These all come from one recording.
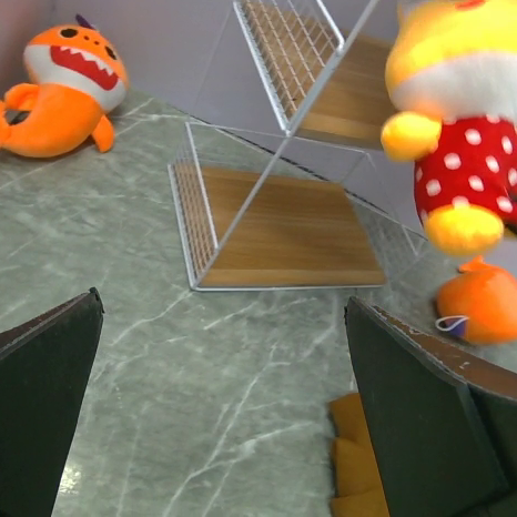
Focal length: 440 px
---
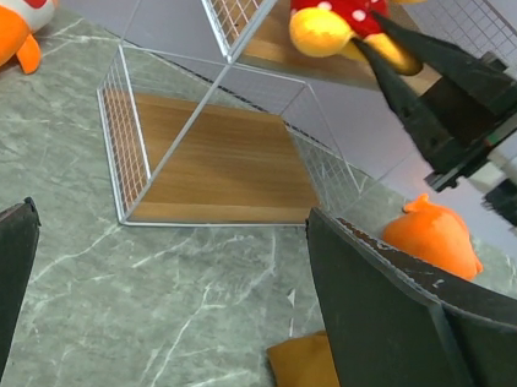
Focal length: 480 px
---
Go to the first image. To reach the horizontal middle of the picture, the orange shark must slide right.
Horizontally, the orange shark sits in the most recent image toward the left.
